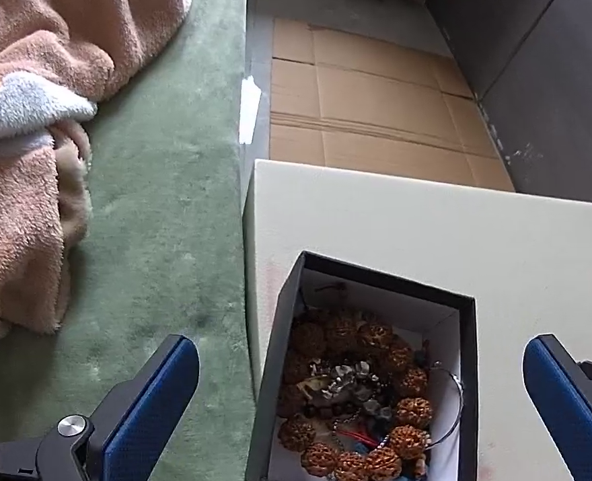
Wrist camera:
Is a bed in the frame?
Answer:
Yes.
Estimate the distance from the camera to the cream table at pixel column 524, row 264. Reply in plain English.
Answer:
That's 32.1 cm.
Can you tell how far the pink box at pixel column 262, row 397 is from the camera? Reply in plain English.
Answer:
I'd need a view that shows the pink box, and this one doesn't.
